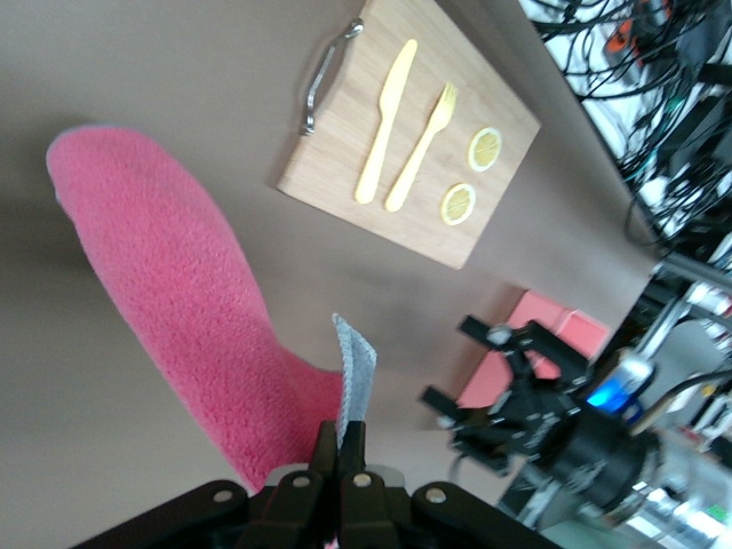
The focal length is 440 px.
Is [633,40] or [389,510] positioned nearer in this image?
[389,510]

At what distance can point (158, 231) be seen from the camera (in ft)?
0.647

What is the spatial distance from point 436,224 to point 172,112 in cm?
36.1

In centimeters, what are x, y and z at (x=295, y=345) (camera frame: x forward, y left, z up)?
(56.7, 9.5, -8.5)

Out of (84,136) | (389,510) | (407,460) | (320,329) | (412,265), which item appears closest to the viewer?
(389,510)

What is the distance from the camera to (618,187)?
2.984 ft

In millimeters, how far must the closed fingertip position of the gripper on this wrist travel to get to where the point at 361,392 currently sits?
21

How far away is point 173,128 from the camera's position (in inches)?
14.58

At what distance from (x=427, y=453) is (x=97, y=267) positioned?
0.866 meters

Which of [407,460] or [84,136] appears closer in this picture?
[84,136]

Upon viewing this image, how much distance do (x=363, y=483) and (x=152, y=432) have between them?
1.530 ft

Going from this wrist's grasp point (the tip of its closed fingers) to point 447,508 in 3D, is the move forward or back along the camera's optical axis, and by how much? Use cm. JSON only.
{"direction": "back", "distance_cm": 6.0}

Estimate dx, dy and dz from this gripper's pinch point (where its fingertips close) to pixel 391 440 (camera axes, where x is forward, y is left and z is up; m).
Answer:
(0.657, -0.051, -0.237)

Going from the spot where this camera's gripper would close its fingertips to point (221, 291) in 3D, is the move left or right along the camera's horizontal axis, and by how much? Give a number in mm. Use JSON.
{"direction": "left", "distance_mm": 54}

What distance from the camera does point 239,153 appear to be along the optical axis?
0.414 m

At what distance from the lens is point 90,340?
1.342 feet

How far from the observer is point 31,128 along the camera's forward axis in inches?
12.43

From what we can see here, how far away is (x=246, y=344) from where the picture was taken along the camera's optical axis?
0.185 metres

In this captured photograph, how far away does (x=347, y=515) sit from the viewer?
9.8cm

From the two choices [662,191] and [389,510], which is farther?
[662,191]

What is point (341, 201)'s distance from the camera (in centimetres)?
50.0

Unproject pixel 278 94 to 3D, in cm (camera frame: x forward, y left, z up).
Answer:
(41.1, 8.5, 17.2)

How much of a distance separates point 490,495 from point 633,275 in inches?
28.10

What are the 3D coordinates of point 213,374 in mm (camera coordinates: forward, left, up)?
(176, 62, -38)

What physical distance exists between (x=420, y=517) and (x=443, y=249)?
55.9 cm

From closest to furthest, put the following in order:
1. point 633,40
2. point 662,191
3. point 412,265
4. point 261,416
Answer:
point 261,416 → point 412,265 → point 633,40 → point 662,191

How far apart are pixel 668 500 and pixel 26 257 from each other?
535 millimetres
